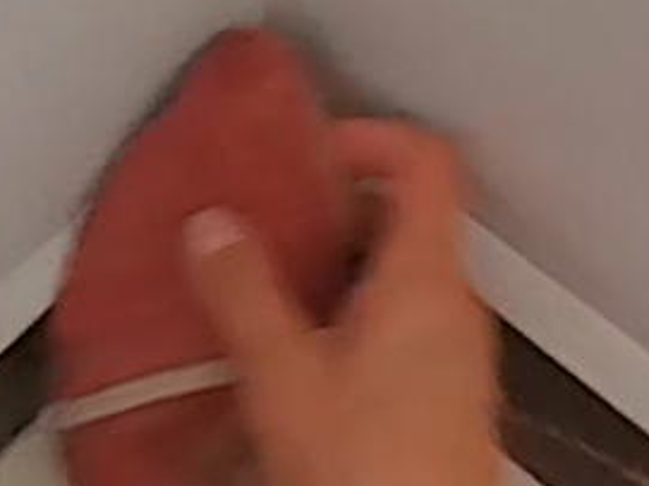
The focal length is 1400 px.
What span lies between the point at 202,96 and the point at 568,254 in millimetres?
116

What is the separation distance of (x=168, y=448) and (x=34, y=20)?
0.122 m

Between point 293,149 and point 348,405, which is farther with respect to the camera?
point 293,149

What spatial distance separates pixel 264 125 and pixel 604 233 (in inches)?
4.09

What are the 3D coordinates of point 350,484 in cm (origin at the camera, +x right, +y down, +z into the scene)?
(0.6, 5.8, 33.3)

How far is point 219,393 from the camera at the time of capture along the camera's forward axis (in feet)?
1.227

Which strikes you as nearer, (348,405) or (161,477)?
(348,405)

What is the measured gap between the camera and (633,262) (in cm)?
40.3

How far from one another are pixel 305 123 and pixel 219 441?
0.294ft

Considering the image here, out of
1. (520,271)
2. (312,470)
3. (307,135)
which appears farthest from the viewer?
(520,271)

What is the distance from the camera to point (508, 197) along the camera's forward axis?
40.4cm

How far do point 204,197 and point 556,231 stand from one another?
102 millimetres

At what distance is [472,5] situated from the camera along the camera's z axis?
14.89 inches

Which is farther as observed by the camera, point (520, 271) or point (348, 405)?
point (520, 271)

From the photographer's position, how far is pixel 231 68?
14.79 inches

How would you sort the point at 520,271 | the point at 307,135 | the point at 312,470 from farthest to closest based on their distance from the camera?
the point at 520,271 → the point at 307,135 → the point at 312,470

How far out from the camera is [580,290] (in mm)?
411

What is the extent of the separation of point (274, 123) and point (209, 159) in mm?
22

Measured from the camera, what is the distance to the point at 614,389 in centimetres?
41.8

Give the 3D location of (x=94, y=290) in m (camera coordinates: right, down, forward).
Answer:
(-0.067, 0.014, 0.403)

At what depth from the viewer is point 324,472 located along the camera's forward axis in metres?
0.336

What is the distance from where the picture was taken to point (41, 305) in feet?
1.332

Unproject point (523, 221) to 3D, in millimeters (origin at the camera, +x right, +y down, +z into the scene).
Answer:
(58, -6, 407)
